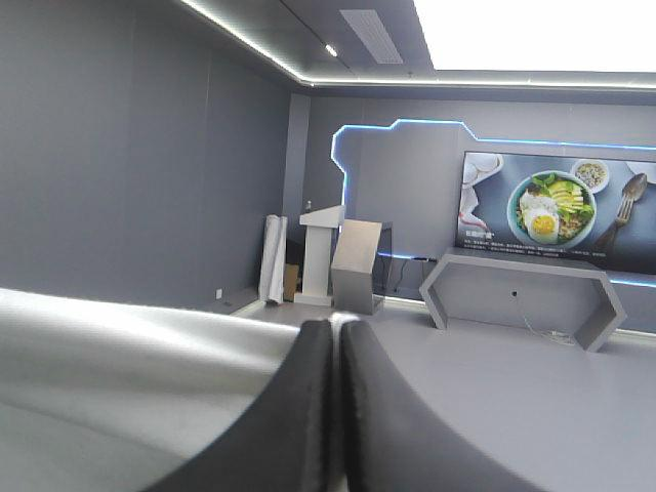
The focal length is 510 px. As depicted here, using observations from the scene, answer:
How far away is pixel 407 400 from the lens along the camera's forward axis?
3.37 inches

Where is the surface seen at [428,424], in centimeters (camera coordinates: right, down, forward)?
(1.6, 3.1, 7.9)

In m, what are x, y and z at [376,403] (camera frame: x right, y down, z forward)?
(0.008, 0.029, 0.082)

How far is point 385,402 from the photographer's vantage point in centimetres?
8.2

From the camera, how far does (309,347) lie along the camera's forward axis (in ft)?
0.33

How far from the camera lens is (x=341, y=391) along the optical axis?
10.3 cm

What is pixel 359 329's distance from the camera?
11.1 cm

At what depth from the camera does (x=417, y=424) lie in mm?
78

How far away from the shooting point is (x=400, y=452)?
0.07 metres

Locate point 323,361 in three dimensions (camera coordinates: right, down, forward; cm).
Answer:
(-0.1, 2.7, 9.7)

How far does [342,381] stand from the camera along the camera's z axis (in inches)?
3.95

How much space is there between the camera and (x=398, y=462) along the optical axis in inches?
2.59
